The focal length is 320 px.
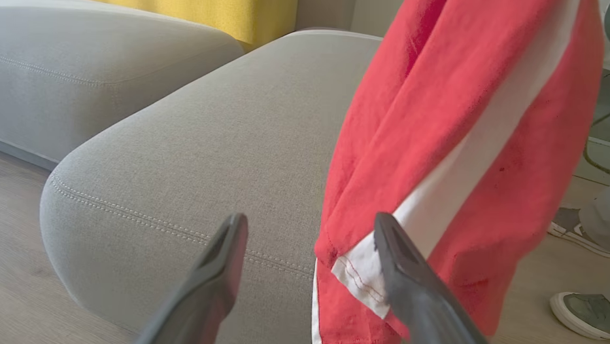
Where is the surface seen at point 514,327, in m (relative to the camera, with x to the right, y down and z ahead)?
(0.465, 0.347, 0.669)

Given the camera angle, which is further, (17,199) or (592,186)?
(592,186)

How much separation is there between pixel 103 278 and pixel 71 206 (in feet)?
0.323

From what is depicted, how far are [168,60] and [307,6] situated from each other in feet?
2.155

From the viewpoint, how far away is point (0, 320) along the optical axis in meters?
0.554

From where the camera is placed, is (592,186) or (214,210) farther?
(592,186)

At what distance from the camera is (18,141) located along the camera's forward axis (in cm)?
76.6

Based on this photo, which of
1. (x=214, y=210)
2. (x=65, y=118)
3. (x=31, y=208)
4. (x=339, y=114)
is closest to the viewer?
(x=214, y=210)

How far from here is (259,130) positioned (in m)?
0.478

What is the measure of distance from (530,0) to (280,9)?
102.9cm

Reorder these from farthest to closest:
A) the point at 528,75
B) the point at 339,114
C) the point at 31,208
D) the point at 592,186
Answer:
the point at 592,186
the point at 31,208
the point at 339,114
the point at 528,75

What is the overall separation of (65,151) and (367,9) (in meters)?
1.132

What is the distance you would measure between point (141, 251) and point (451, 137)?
0.356m

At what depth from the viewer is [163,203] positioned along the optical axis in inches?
14.73

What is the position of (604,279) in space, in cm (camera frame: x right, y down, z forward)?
(82.3, 29.4, 80.7)

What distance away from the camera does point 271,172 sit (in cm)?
41.0

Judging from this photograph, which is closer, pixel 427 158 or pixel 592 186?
pixel 427 158

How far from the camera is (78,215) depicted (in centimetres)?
38.4

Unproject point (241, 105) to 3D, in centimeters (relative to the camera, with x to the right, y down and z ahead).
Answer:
(-10.4, -10.8, 53.5)

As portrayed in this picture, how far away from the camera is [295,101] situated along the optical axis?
0.566 metres

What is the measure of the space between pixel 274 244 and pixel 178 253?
0.353 ft

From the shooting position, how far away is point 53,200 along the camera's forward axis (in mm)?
397

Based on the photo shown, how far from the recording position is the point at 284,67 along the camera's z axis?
699 millimetres
